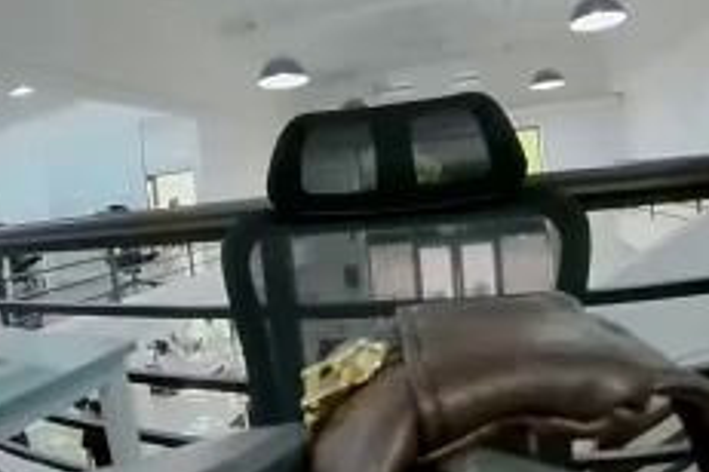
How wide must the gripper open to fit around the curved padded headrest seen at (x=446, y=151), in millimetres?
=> 163 millimetres.
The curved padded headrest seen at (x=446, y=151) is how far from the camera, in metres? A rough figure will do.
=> 0.64 metres.
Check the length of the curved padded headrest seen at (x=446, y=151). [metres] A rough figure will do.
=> 0.35 metres.
